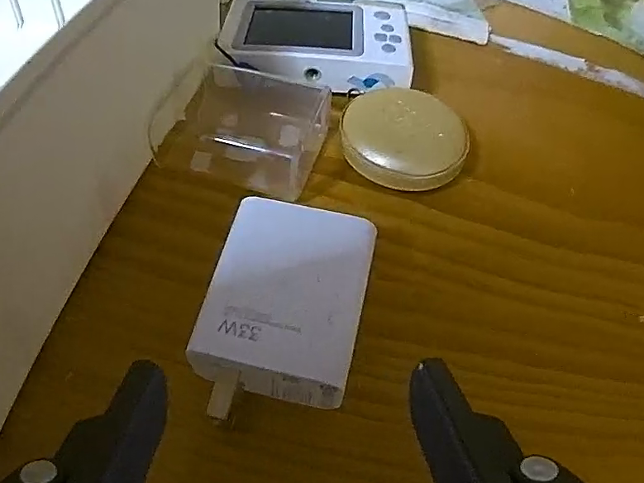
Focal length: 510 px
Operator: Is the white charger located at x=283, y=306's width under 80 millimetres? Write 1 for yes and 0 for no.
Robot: 1
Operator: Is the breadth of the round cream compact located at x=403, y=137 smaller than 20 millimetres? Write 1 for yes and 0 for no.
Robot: 0
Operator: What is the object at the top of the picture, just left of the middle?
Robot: A white device with a screen and buttons
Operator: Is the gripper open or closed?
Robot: Open
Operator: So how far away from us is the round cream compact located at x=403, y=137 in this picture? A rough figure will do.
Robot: It's about 200 millimetres away.
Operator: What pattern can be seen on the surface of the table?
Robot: Wood grain
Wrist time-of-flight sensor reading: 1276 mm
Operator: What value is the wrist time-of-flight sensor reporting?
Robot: The wrist time-of-flight sensor is reporting 1276 mm.
